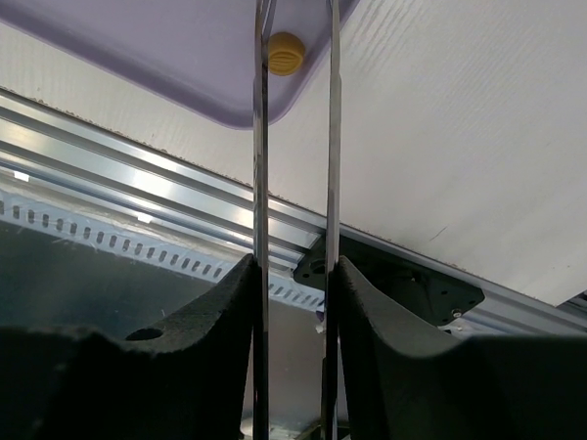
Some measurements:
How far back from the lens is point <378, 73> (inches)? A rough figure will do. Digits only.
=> 9
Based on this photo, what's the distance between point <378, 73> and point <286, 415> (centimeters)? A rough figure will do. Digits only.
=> 60
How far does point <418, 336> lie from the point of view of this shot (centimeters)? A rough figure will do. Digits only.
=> 8
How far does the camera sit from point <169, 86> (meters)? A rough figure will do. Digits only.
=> 0.24
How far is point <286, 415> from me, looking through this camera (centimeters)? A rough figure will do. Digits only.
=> 66
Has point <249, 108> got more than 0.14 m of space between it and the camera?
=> Yep
